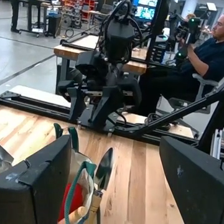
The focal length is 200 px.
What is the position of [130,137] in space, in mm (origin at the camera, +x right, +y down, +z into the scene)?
(63, 88, 688)

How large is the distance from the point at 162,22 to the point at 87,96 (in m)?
1.340

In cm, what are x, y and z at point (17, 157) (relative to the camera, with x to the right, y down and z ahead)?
(-25.0, 12.0, 51.6)

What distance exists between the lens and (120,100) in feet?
1.372

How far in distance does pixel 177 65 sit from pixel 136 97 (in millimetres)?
1408

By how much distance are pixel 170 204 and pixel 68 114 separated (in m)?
0.441

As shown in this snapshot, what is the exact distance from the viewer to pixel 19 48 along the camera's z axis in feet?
12.867

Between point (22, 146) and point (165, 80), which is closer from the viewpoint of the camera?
point (22, 146)

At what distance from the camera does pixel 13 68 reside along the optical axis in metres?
3.040

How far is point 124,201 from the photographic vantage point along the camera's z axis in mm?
468

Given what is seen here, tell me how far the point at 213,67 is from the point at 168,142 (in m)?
1.605

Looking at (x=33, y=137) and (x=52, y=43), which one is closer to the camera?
(x=33, y=137)

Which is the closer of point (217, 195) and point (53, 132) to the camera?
point (217, 195)

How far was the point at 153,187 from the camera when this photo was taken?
52.6 centimetres

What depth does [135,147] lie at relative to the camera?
0.656m

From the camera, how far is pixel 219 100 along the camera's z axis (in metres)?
0.593

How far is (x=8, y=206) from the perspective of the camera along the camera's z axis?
1.76 inches

